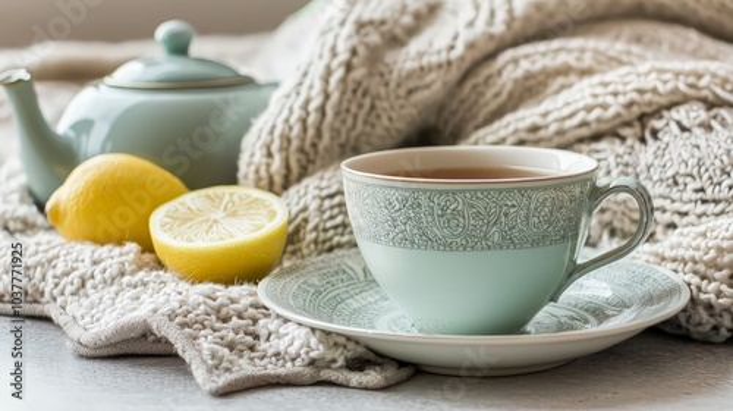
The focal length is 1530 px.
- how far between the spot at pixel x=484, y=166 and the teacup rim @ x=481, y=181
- ~2.7 inches
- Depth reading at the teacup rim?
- ~21.8 inches
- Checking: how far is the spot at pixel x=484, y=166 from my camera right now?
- ~24.5 inches
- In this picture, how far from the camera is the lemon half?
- ~25.6 inches
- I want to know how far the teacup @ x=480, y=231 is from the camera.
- ~21.9 inches
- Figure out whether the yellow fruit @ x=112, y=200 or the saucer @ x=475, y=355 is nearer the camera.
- The saucer
